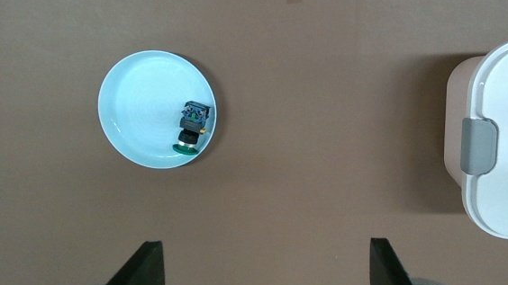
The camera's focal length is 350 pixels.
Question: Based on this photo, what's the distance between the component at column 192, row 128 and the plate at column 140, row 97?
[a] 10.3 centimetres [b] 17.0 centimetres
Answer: [a] 10.3 centimetres

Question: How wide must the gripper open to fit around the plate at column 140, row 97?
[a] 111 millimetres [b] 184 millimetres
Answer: [b] 184 millimetres

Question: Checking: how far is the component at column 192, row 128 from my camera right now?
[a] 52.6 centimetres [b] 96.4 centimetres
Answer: [a] 52.6 centimetres

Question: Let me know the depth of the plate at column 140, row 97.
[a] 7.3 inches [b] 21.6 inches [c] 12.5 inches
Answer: [b] 21.6 inches

